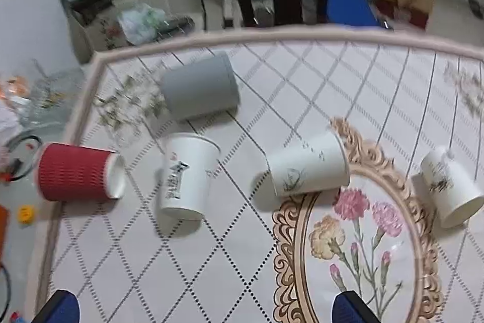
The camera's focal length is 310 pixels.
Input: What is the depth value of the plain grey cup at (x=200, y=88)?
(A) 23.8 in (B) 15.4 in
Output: (B)
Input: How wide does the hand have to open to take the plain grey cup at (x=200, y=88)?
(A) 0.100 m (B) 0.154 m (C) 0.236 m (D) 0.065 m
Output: (A)
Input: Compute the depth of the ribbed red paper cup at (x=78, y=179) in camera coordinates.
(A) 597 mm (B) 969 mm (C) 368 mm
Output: (C)
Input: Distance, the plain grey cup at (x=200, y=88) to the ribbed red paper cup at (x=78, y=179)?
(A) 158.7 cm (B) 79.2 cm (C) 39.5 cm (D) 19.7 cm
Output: (D)
